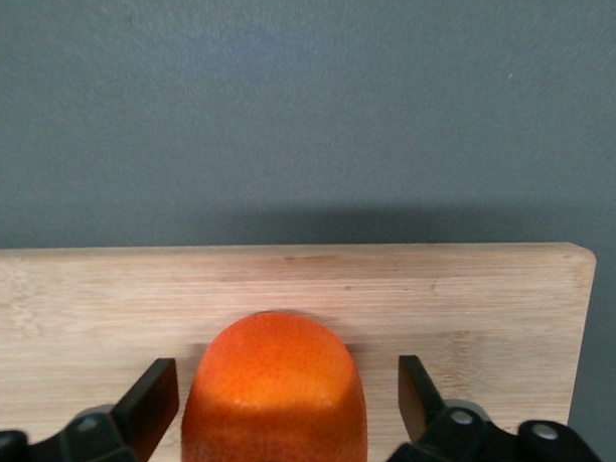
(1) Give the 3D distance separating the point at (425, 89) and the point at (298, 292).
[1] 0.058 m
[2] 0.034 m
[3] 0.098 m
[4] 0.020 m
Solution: [3]
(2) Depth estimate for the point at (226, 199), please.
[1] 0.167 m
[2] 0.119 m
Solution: [1]
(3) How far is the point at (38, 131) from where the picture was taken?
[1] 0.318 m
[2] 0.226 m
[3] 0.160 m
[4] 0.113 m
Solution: [3]
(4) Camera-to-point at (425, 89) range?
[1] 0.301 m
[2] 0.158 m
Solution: [2]
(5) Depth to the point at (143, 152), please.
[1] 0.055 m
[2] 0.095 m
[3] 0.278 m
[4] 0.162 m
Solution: [4]
